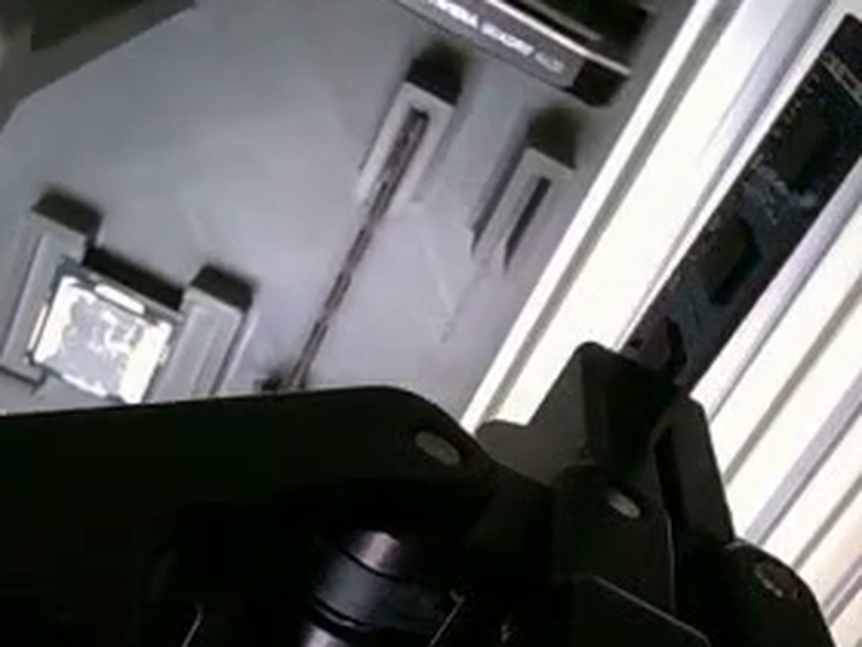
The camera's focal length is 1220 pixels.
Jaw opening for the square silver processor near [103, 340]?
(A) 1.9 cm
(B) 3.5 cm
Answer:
(B)
